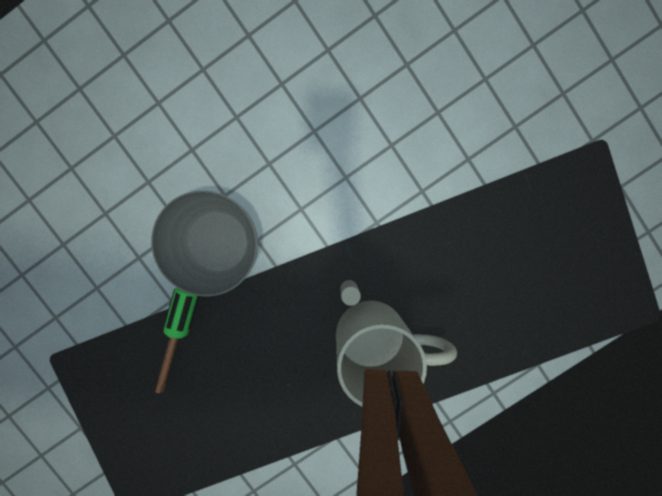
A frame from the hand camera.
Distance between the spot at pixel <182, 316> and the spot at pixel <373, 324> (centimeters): 19
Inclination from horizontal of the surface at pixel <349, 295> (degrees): 0
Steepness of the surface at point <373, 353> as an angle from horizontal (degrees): 0
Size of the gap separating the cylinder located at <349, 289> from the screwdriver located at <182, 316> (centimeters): 15
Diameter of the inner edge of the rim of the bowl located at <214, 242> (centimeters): 10
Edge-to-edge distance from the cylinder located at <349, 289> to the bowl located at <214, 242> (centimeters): 9
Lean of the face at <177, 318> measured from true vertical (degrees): 82
